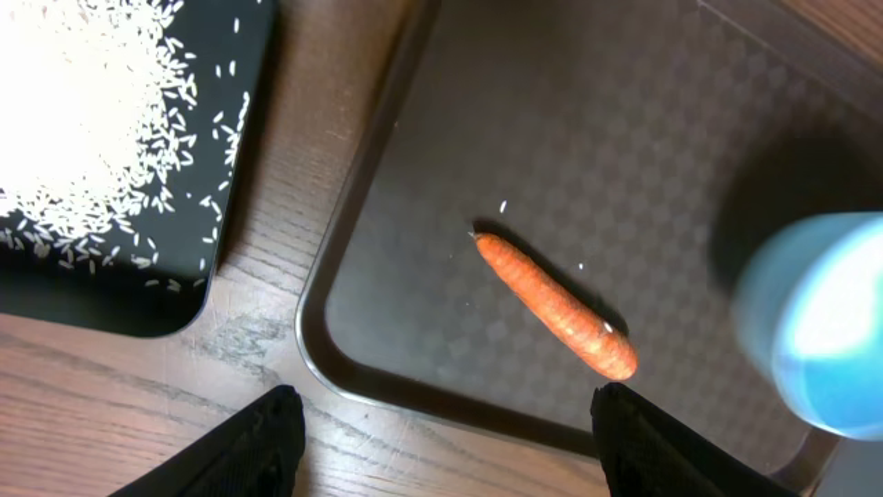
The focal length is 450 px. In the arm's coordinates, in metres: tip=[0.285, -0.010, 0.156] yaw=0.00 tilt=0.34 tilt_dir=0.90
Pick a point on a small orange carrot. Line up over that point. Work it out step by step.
Small orange carrot: pixel (587, 333)
Where the gripper would land: (382, 253)
Offset right in the image ≈ 0.115 m
Offset up in the image ≈ -0.045 m
Image right, in the arm's axes = (cos(yaw), sin(yaw)) = (cos(0.00), sin(0.00)) = (1.000, 0.000)
Image up, in the arm's axes = (-sin(yaw), cos(yaw)) = (0.000, 1.000)
Move = offset right × image right + offset up × image up = 0.115 × (1.000, 0.000) + (-0.045) × (0.000, 1.000) = (0.115, -0.045) m
Goal = tip + move = (0.285, -0.010) + (0.115, -0.045) = (0.400, -0.055) m
Distance to move = √(0.115² + (-0.045)²) = 0.123 m
Lined up to begin with (within 0.02 m)? 0.123 ≥ 0.02, so no
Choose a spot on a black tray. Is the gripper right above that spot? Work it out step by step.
Black tray: pixel (102, 301)
Where the gripper would land: (382, 253)
Offset right in the image ≈ -0.140 m
Offset up in the image ≈ -0.019 m
Image right, in the arm's axes = (cos(yaw), sin(yaw)) = (cos(0.00), sin(0.00)) = (1.000, 0.000)
Image up, in the arm's axes = (-sin(yaw), cos(yaw)) = (0.000, 1.000)
Move = offset right × image right + offset up × image up = -0.140 × (1.000, 0.000) + (-0.019) × (0.000, 1.000) = (-0.140, -0.019) m
Goal = tip + move = (0.285, -0.010) + (-0.140, -0.019) = (0.145, -0.029) m
Distance to move = √((-0.140)² + (-0.019)²) = 0.141 m
Lined up (within 0.02 m)? 0.141 ≥ 0.02, so no
